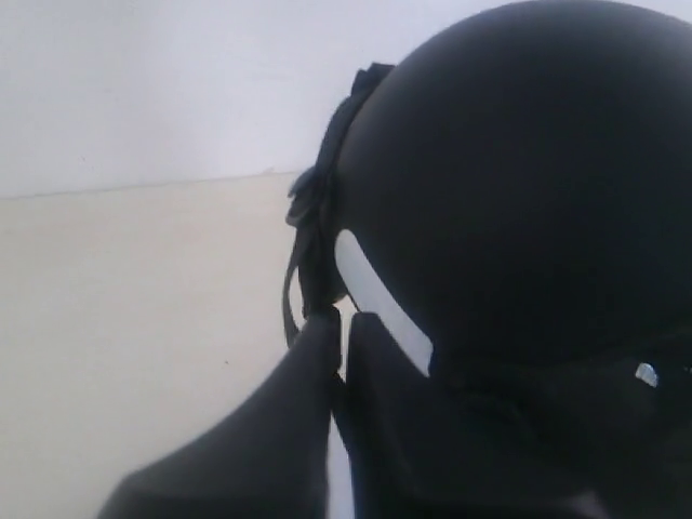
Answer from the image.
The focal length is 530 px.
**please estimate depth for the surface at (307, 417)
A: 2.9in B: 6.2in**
A: 2.9in

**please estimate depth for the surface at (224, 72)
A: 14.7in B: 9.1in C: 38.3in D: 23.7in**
D: 23.7in

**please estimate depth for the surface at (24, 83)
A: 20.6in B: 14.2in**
A: 20.6in

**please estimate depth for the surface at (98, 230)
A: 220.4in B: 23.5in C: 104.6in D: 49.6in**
B: 23.5in

